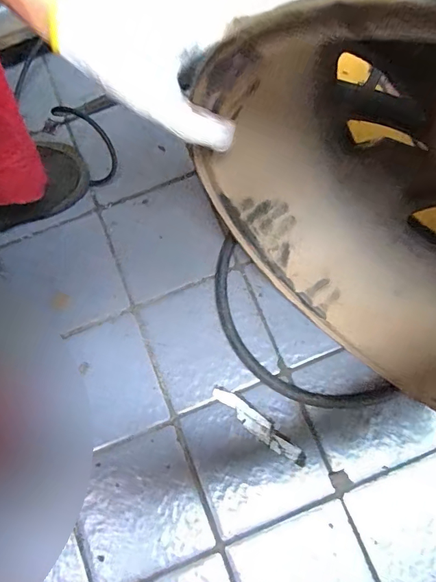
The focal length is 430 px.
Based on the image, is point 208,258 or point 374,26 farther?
point 208,258

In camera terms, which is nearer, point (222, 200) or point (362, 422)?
point (222, 200)

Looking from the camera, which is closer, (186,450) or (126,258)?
(186,450)

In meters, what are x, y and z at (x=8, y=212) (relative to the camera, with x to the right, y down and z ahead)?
(-0.291, -0.109, 0.596)

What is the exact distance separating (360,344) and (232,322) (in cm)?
15.9

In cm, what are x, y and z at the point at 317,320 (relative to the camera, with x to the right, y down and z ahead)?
(12.6, 3.8, 54.5)

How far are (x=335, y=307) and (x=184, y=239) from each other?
216 mm

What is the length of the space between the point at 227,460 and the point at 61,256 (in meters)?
0.345

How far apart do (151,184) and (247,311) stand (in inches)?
8.75

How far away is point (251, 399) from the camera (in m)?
0.535

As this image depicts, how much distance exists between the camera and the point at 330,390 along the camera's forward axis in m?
0.533

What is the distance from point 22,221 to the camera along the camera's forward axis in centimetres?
59.3

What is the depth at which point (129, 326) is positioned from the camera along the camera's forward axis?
0.559 meters

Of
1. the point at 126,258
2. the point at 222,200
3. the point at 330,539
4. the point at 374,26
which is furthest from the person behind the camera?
the point at 126,258

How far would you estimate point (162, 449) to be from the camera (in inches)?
20.74

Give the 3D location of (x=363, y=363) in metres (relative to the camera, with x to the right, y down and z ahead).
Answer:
(0.183, 0.091, 0.540)

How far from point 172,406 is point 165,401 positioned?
0.036 ft

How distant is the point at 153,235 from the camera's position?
0.587 m

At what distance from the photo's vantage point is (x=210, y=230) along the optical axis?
576 mm

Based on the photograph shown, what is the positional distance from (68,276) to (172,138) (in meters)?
0.240

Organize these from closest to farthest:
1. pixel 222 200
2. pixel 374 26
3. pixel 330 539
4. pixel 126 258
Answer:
pixel 374 26, pixel 222 200, pixel 330 539, pixel 126 258

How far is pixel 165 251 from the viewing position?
57.9 cm

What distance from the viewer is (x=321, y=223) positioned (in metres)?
0.508
